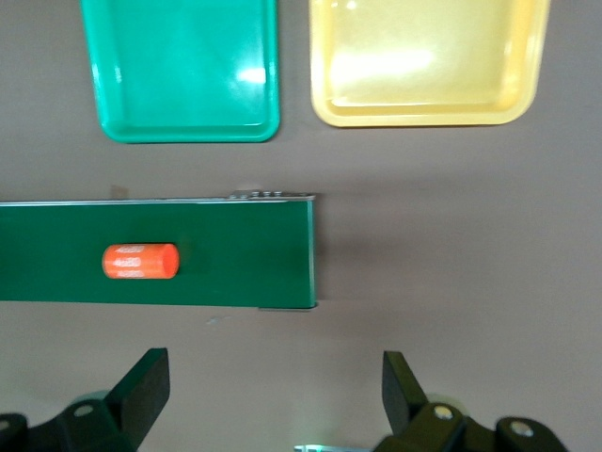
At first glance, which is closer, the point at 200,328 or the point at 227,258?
the point at 227,258

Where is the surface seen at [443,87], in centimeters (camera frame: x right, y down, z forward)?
(17.9, -17.9, 46.2)

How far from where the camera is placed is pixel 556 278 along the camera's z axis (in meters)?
0.515

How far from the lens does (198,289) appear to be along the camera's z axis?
50.9 cm

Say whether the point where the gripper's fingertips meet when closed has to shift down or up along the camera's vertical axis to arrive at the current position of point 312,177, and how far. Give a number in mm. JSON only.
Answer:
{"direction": "up", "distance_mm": 130}

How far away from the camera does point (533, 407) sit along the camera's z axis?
0.579 meters

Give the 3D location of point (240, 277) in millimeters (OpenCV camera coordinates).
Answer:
(-86, 68, 497)

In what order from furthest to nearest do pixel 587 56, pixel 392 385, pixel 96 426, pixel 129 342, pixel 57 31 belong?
pixel 129 342
pixel 57 31
pixel 587 56
pixel 392 385
pixel 96 426

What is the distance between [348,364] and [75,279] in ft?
1.439

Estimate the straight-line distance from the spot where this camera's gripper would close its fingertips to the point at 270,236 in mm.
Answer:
318

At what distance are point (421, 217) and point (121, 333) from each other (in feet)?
1.764

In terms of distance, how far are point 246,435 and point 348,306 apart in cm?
32.9

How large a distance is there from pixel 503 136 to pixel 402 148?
13.0 cm

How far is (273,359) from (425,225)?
0.331 metres

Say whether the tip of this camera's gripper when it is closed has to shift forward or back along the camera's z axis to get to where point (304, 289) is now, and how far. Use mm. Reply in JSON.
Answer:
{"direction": "forward", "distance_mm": 329}

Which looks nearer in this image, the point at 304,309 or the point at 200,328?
the point at 304,309

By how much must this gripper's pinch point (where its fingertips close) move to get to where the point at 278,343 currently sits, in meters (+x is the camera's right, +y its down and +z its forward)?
(-0.030, 0.131, 0.436)

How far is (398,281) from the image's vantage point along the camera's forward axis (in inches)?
21.43

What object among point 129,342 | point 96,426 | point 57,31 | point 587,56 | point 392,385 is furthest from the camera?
point 129,342

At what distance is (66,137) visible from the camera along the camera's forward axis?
0.542 meters

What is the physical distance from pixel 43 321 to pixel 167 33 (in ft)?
1.766

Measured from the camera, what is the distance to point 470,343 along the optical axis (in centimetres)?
55.9

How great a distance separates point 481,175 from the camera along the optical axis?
488 millimetres

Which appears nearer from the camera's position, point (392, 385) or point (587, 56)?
point (392, 385)

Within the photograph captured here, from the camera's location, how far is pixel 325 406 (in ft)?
2.054

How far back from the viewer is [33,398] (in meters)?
0.702

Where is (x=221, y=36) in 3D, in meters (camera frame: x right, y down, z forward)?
(-0.108, -0.251, 0.475)
